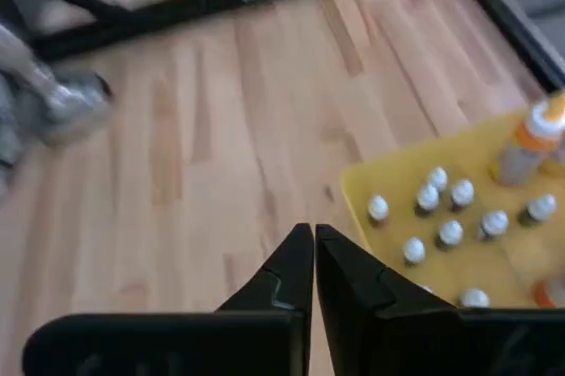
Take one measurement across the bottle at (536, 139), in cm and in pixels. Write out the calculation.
True size ≈ 3.5 cm
Endpoints: (519, 127), (552, 151)
Size in pixels = √((552 − 519)² + (151 − 127)²) = 41 px
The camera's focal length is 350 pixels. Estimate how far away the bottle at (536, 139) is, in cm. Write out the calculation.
Depth = focal length × true size ÷ size in pixels = 350 × 3.5 ÷ 41 = 29.9 cm
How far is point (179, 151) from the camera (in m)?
0.457
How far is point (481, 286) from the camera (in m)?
0.317
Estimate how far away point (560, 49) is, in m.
0.460
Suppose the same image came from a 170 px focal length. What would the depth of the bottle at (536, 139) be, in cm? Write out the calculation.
Depth = focal length × true size ÷ size in pixels = 170 × 3.5 ÷ 41 = 14.5 cm
